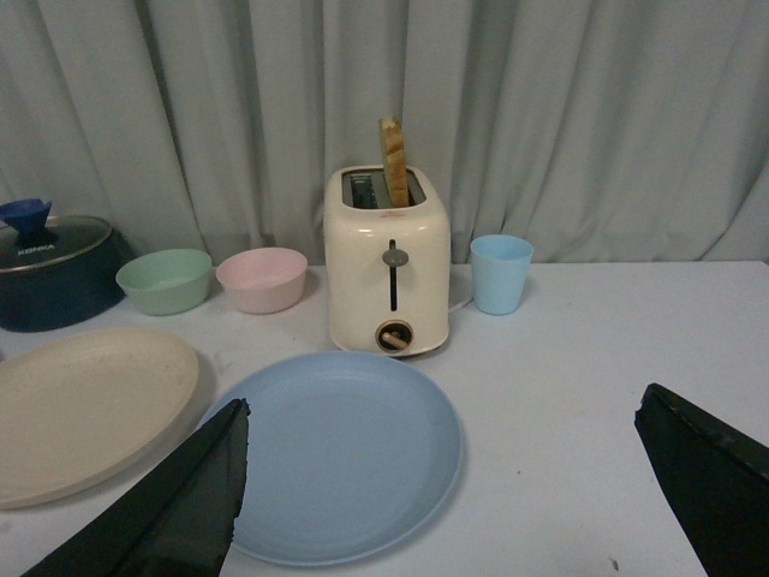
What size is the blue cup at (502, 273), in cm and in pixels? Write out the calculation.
Actual size ≈ 10.5 cm
Edge pixels: (502, 235), (502, 314)
Size in pixels = 314 - 235 = 79 px
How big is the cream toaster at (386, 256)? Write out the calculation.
Actual size ≈ 19.1 cm
Edge pixels: (386, 186), (386, 354)
Size in pixels = 354 - 186 = 168 px
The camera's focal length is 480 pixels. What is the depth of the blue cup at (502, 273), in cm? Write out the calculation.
Distance = focal length * actual size / size in pixels = 480 * 10.5 / 79 = 63.8 cm
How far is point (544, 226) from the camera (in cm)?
69.4
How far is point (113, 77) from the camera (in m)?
0.571
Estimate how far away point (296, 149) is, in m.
0.616
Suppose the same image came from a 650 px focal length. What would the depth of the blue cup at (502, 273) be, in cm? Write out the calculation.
Distance = focal length * actual size / size in pixels = 650 * 10.5 / 79 = 86.4 cm
